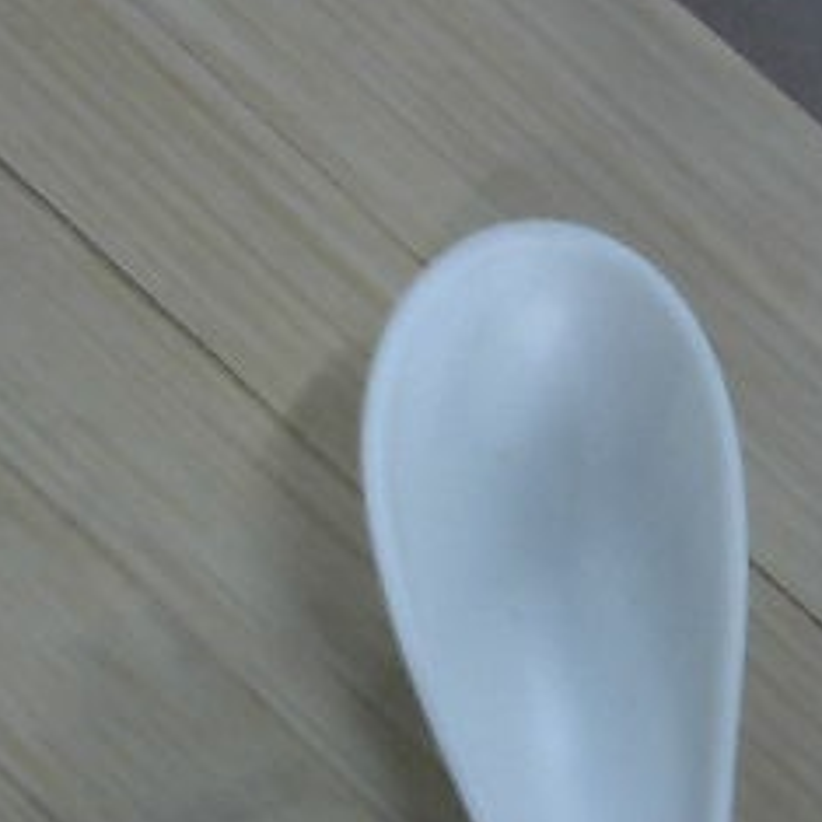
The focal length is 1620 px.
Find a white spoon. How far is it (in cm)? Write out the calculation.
Pixel: (550, 456)
Edge pixels: (417, 692), (739, 692)
Size in the image = 739 - 417 = 322 px
Actual size ~ 3.1 cm
Distance = focal length * actual size / size in the image = 1620 * 3.1 / 322 = 15.6 cm
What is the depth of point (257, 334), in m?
0.171
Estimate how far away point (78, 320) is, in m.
0.170
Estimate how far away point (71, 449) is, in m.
0.168
